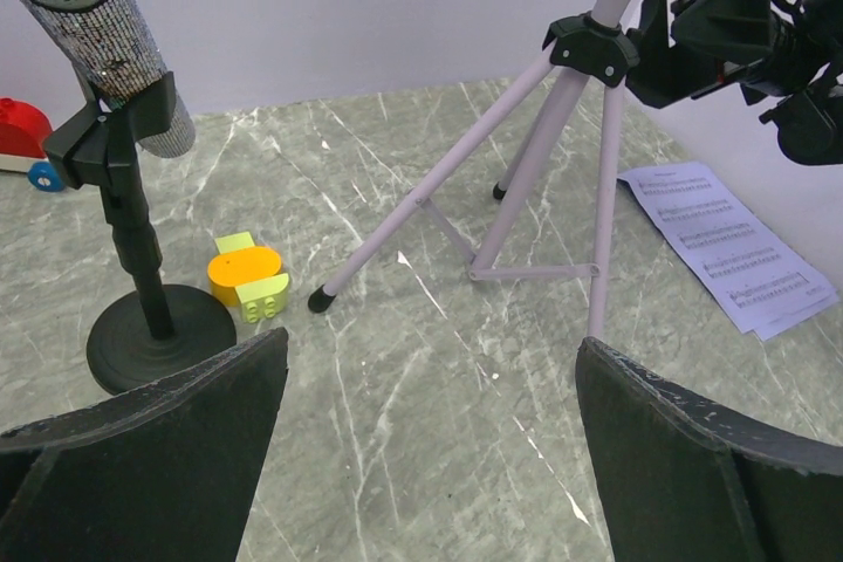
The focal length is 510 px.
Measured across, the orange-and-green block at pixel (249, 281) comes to 7.5 cm.
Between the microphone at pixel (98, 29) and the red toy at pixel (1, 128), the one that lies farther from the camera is the red toy.
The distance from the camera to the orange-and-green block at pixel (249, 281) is 44.7 cm.
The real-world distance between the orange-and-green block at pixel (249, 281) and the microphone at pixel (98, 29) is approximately 25.7 cm.
